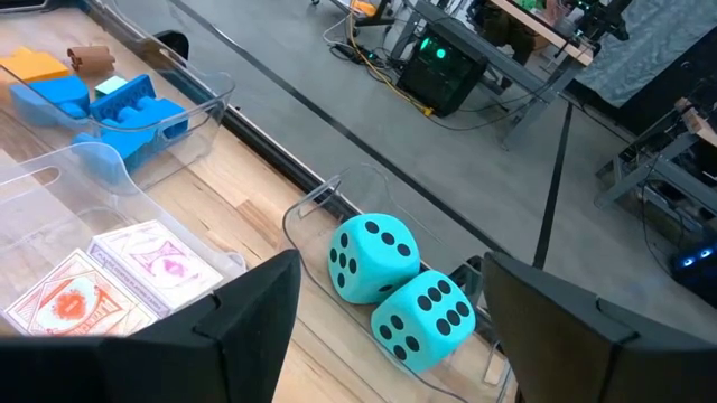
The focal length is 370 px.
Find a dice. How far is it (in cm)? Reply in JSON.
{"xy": [374, 259], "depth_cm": 38.2}
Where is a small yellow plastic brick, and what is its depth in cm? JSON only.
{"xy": [30, 65], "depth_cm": 41.6}
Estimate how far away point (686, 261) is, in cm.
277.5
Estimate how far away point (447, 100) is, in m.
2.80
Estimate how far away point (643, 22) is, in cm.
443.3
